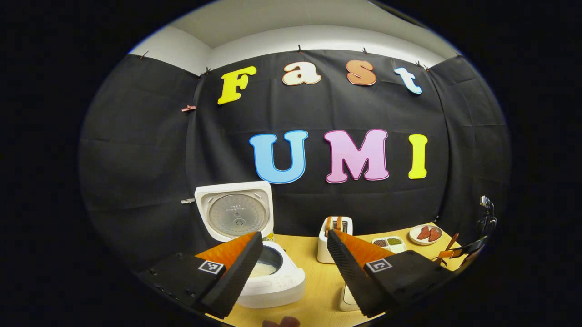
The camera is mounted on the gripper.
- Please report the distance between the lens and pixel (255, 81). Measure in cm.
- Approx. 78.7 cm
- Please report the distance between the lens and pixel (323, 255). Measure in cm.
- Approx. 44.7 cm
- Please report the distance between the lens and pixel (208, 207). Measure in cm.
- Approx. 37.6 cm
- Please report the distance between the lens and pixel (265, 141). Measure in cm.
- Approx. 78.8 cm
- Please report the distance between the lens and pixel (242, 156). Measure in cm.
- Approx. 81.6 cm
- Please report the distance between the lens and pixel (290, 151). Measure in cm.
- Approx. 76.7 cm
